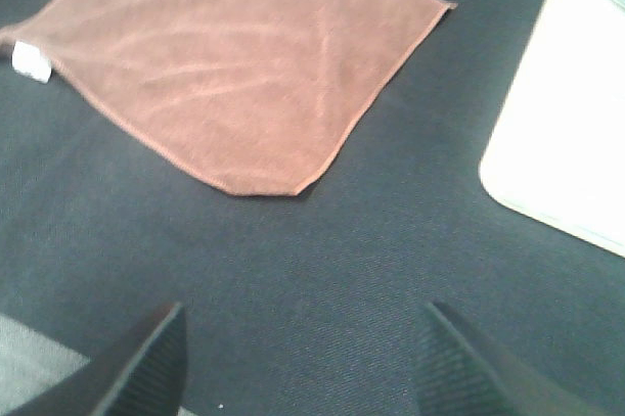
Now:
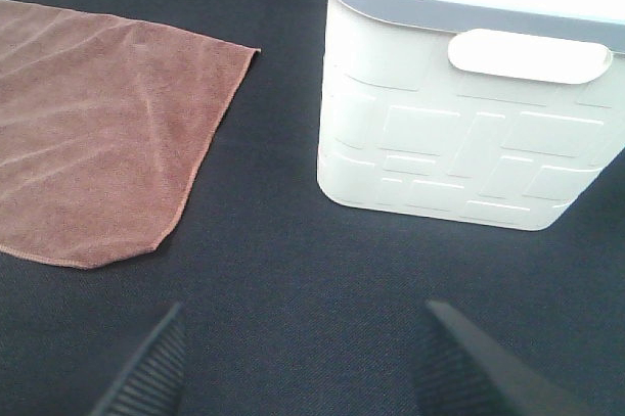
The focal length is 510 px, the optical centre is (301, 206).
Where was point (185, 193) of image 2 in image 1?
[337, 145]
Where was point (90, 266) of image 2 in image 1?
[235, 193]
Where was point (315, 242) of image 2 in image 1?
[458, 235]
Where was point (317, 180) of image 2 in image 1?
[479, 168]
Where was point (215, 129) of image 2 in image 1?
[384, 85]
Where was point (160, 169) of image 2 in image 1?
[319, 113]
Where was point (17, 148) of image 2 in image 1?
[195, 58]
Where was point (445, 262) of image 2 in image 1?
[600, 300]
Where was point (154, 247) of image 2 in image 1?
[296, 193]
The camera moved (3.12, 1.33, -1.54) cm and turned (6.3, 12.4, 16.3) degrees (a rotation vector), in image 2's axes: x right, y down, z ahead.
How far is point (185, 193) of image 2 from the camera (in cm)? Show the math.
Match in image 1: (337, 145)
Lens distortion: small
Corrected for the turn = (337, 145) rotated by (-6.3, -12.4, -16.3) degrees = (217, 209)
Disparity in x = 217 - 185 = 32 px
Pixels from centre = 217 - 301 = -84 px
Depth = (focal length * move right - pixels from centre * move ahead) / disparity = (510 * 3.12 - (-84) * (-1.54)) / 32 = (1591.2 - 129.36) / 32 = 1461.84 / 32 = 45.7 cm
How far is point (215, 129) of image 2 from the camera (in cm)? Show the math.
Match in image 1: (384, 85)
Lens distortion: small
Corrected for the turn = (384, 85) rotated by (-6.3, -12.4, -16.3) degrees = (245, 140)
Disparity in x = 245 - 215 = 30 px
Pixels from centre = 245 - 301 = -56 px
Depth = (focal length * move right - pixels from centre * move ahead) / disparity = (510 * 3.12 - (-56) * (-1.54)) / 30 = (1591.2 - 86.24) / 30 = 1504.96 / 30 = 50.2 cm
